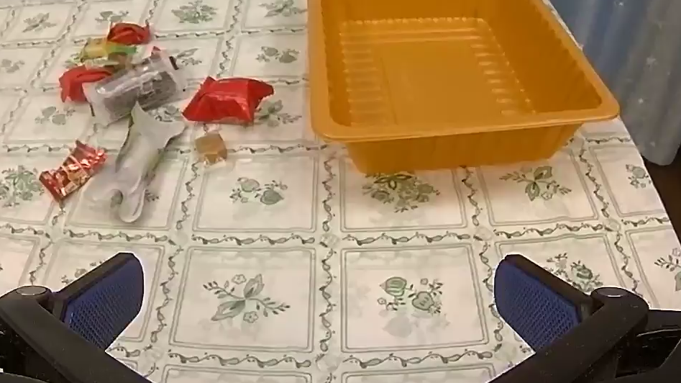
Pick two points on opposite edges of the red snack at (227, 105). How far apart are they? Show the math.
Actual size ≈ 3.6 cm
Opposite edges: (227, 123), (229, 79)
Size in pixels = √((229 − 227)² + (123 − 79)²) = 44 px
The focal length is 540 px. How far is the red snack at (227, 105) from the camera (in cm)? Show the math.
Distance from the camera = focal length × actual size / size in pixels = 540 × 3.6 / 44 = 44.2 cm
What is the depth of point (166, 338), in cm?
29.4
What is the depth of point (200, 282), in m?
0.325
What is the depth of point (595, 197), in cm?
36.0
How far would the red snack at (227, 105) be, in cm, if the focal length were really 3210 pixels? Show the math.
Distance from the camera = focal length × actual size / size in pixels = 3210 × 3.6 / 44 = 262.6 cm
